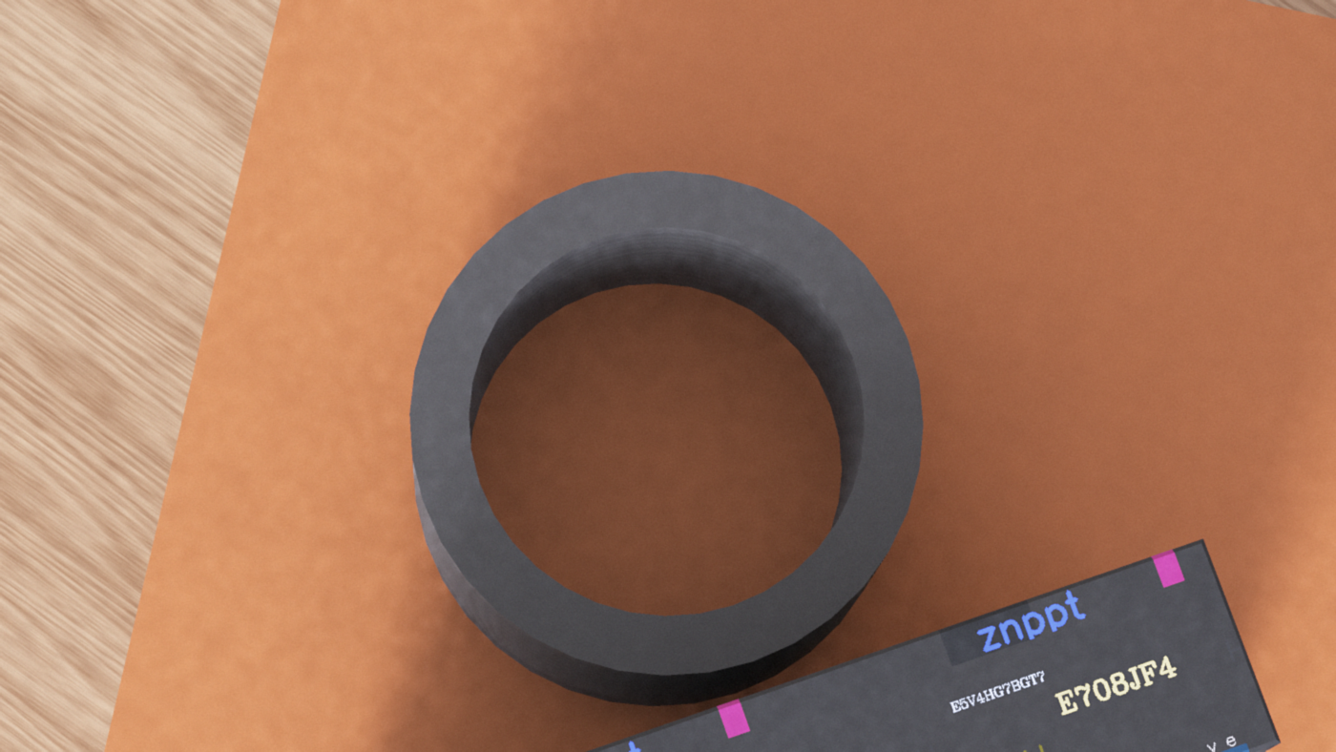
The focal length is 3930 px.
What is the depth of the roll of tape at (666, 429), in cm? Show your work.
Actual size ≈ 10.5 cm
Endpoints: (649, 172), (685, 703)
Size in pixels = √((685 − 649)² + (703 − 172)²) = 532 px
Depth = focal length × actual size / size in pixels = 3930 × 10.5 / 532 = 77.6 cm
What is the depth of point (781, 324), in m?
0.80
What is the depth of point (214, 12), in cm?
128.7
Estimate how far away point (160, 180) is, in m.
1.27
